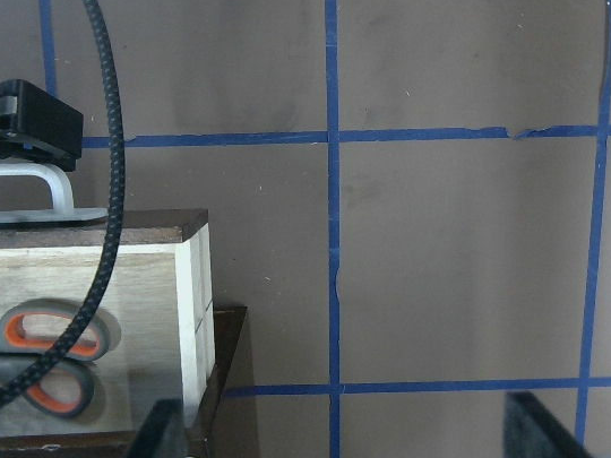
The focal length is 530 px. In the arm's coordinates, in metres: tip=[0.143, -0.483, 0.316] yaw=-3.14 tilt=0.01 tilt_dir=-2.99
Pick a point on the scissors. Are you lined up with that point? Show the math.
Scissors: at (0, 350)
Going straight down, the gripper lands at: (315, 242)
Gap right in the picture ≈ -0.200 m
Gap up in the picture ≈ -0.039 m
Picture right, in the arm's axes = (cos(yaw), sin(yaw)) = (cos(-3.14), sin(-3.14)) = (-1.000, -0.002)
Picture up, in the arm's axes = (-sin(yaw), cos(yaw)) = (0.002, -1.000)
Move = gap right · picture right + gap up · picture up = -0.200 · (-1.000, -0.002) + (-0.039) · (0.002, -1.000) = (0.200, 0.039) m
New position = tip + move = (0.143, -0.483) + (0.200, 0.039) = (0.343, -0.444) m
Distance to move = √(0.200² + 0.039²) = 0.204 m
Lined up (within 0.02 m)? 0.204 ≥ 0.02, so no
